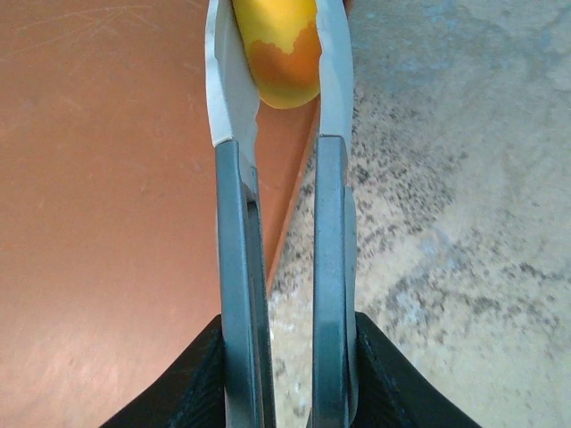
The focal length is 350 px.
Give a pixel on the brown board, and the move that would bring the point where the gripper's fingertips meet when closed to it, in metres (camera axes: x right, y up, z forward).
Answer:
[106, 178], offset (-0.092, 0.049, 0.081)

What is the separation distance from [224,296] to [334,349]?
0.087 ft

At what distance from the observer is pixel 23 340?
18.1cm

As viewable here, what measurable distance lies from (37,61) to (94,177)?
0.199ft

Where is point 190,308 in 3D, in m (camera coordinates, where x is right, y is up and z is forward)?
(-0.051, -0.052, 0.188)

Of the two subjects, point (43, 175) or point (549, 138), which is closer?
point (43, 175)

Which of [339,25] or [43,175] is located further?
[43,175]

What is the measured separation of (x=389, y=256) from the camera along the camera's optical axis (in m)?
0.201

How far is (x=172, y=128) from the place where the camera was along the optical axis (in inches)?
6.97

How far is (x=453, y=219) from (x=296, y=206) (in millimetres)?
92

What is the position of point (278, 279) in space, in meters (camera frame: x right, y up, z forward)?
(-0.004, -0.038, 0.196)

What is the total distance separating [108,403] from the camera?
190 mm

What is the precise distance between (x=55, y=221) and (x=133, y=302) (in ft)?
0.187

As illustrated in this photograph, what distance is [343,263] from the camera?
0.253 feet

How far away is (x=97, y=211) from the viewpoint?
0.178 meters

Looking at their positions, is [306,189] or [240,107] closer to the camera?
[240,107]

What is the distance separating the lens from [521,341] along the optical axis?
0.706 ft

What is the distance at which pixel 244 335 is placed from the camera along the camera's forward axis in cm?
7.6
